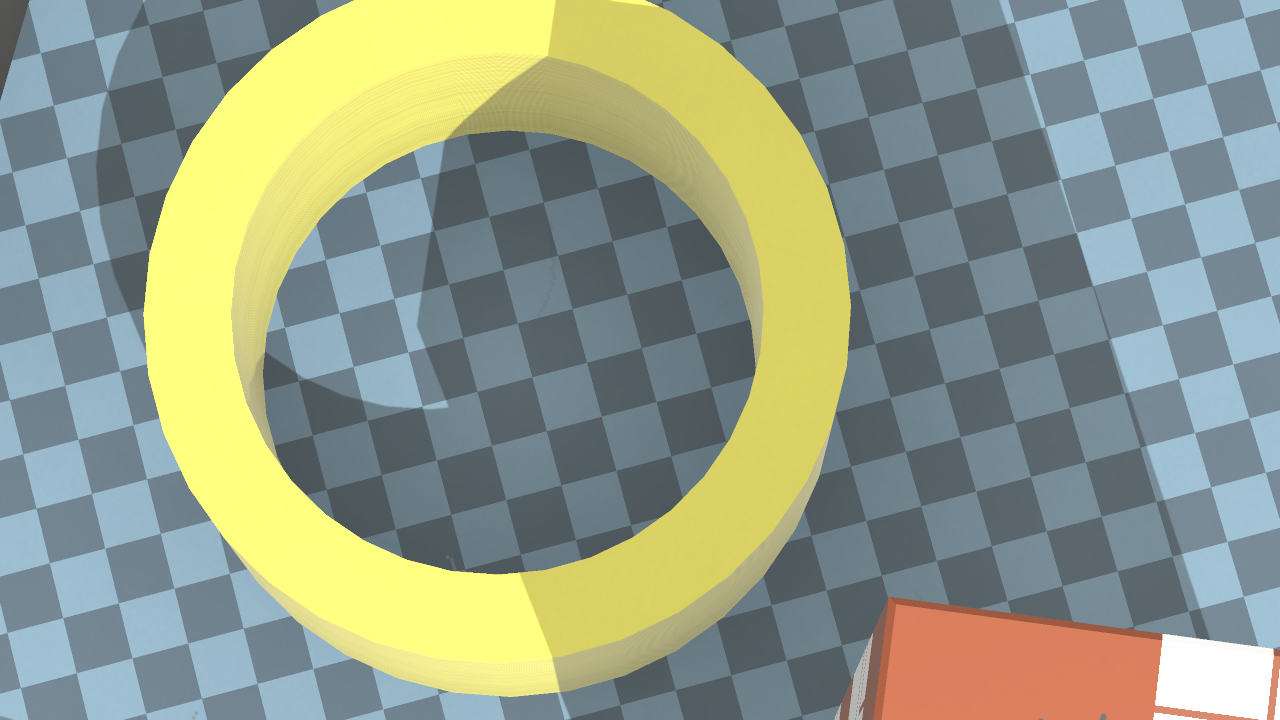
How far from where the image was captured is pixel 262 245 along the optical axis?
1.973 feet

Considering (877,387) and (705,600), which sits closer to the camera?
(705,600)

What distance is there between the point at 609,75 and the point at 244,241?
0.189ft

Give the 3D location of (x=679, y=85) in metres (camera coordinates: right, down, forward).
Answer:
(0.006, -0.040, 0.586)

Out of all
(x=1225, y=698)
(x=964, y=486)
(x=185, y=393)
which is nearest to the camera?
(x=1225, y=698)

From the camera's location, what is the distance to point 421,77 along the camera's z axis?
1.950 feet

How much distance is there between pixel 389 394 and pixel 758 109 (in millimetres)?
81

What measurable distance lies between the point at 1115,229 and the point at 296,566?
0.14 m

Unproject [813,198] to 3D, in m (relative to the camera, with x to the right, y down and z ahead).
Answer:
(0.025, -0.023, 0.583)

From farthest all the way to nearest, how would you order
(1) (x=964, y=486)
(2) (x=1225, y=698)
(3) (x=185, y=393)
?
(1) (x=964, y=486) > (3) (x=185, y=393) > (2) (x=1225, y=698)

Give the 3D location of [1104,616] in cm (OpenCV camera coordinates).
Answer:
(7.1, 3.9, 62.0)

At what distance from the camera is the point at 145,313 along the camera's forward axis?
1.904 feet

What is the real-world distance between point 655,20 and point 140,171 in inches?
3.71

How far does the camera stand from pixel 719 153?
1.917 ft

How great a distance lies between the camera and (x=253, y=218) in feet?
1.92

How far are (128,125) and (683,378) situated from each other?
0.313 ft

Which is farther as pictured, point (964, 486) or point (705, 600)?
point (964, 486)

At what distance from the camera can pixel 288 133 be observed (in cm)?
58.5

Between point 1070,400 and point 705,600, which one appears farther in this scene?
point 1070,400

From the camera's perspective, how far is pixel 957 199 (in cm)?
63.2

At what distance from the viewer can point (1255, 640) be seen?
2.032 ft

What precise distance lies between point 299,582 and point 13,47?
0.11 metres

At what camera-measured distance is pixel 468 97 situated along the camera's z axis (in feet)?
2.01
